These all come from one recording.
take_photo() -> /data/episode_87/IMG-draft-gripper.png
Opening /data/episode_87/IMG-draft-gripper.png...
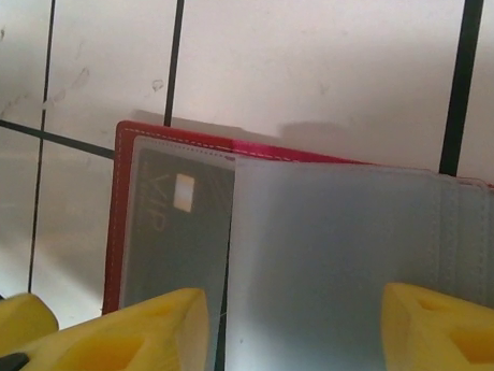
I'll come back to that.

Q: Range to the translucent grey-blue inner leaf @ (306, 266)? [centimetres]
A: 10 cm.
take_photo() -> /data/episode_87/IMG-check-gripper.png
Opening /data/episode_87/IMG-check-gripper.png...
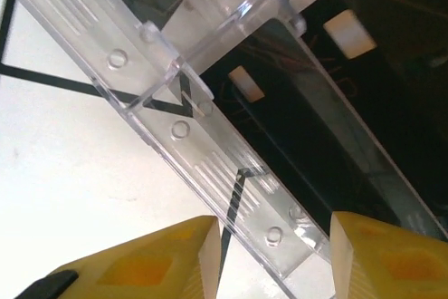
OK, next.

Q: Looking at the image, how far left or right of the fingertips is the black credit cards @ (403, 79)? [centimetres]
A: Right by 3 cm.
